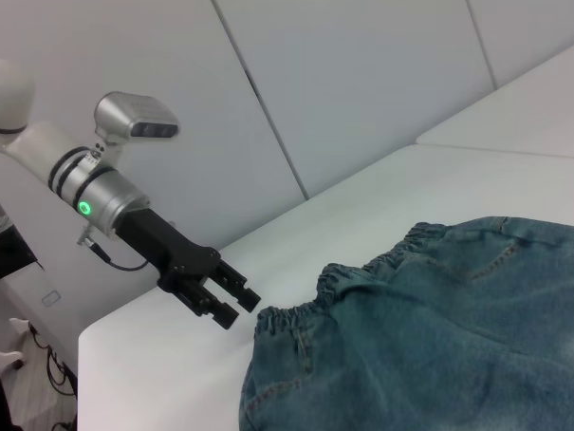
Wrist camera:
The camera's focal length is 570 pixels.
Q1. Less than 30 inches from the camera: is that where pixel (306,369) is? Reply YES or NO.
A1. YES

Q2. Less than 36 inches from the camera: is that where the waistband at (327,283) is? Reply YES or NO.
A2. YES

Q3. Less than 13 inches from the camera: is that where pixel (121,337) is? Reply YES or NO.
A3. NO

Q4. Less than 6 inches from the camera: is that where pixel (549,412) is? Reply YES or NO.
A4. NO

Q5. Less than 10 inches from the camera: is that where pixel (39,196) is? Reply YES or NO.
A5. NO

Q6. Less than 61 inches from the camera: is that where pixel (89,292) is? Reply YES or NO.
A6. YES

